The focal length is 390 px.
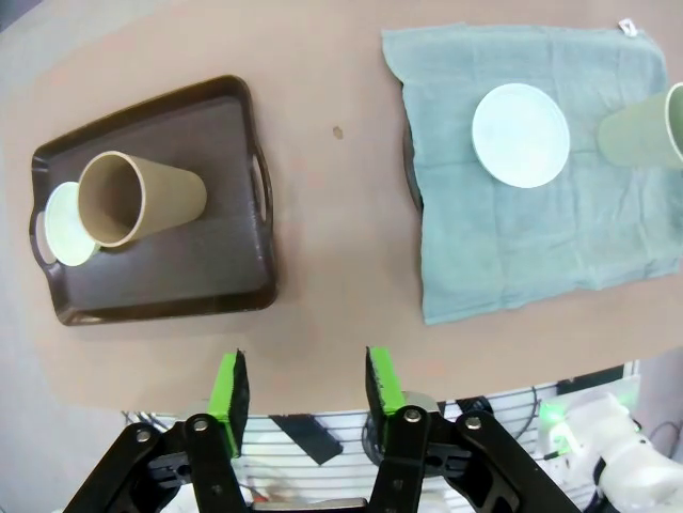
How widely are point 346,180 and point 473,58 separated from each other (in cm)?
21.3

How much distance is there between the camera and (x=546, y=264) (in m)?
0.427

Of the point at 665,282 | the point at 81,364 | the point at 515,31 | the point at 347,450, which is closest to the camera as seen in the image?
the point at 515,31

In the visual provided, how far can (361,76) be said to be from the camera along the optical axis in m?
0.427

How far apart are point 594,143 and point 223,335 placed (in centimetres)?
54.7

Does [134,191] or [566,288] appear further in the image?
[566,288]

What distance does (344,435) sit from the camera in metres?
0.663

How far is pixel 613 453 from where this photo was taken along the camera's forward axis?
1.488ft

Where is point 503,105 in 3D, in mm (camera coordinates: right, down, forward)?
(172, -166, 362)

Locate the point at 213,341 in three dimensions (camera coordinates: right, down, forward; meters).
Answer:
(-0.172, 0.107, 0.501)

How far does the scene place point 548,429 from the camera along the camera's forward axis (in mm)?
615

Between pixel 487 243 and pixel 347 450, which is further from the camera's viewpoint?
pixel 347 450

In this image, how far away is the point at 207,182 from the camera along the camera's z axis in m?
0.461

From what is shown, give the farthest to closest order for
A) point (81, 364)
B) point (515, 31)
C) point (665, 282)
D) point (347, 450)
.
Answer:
point (347, 450), point (81, 364), point (665, 282), point (515, 31)

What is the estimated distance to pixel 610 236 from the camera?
41.5cm

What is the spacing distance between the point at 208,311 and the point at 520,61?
49.3 cm

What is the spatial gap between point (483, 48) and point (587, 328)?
385 millimetres

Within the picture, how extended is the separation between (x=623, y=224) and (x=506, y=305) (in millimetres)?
198

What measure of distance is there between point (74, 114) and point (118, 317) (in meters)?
0.321

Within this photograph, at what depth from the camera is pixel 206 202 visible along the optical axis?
464mm

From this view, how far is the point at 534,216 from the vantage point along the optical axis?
1.394 feet

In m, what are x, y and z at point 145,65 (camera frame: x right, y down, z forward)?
(-0.273, -0.275, 0.447)
